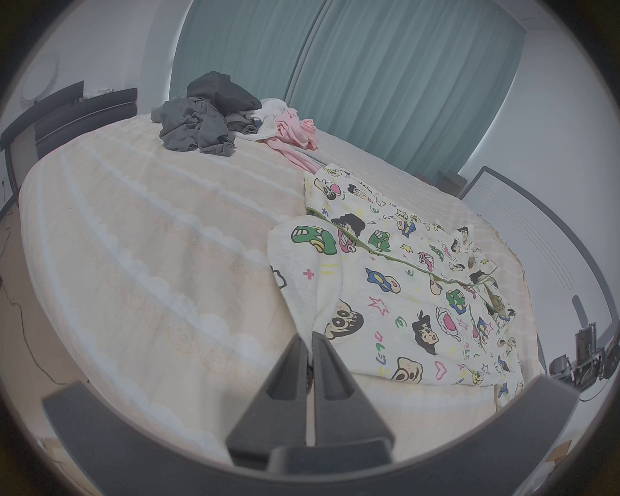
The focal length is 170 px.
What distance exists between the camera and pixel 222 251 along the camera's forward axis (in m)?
0.151

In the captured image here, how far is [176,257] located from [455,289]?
411 mm

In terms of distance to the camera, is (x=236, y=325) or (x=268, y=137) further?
(x=268, y=137)

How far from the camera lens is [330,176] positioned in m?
0.344

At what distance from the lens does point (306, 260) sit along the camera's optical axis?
0.406ft

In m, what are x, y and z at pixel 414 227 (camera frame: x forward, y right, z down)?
(0.289, 0.202, -0.040)

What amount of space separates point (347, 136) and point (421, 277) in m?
1.486

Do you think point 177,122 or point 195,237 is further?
point 177,122

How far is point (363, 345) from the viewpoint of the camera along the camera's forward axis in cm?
11.7

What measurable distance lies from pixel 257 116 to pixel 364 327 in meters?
0.554

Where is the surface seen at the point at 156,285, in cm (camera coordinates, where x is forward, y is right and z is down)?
(10.4, -12.4, 3.0)

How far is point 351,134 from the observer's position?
1269 mm

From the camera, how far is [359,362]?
0.346 ft

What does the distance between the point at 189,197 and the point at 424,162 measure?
1870 mm

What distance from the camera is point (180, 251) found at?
13.2cm

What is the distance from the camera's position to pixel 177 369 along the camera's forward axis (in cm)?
7.6

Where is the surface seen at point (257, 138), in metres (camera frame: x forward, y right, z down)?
(0.414, -0.148, -0.315)

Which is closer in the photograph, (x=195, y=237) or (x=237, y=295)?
(x=237, y=295)

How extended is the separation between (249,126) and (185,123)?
7.62 inches

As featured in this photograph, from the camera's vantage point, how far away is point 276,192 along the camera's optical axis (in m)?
0.259

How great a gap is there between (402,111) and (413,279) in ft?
5.105

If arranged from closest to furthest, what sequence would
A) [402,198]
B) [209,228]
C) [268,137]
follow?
[209,228] → [268,137] → [402,198]

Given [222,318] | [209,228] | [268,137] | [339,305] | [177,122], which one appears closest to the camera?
[222,318]
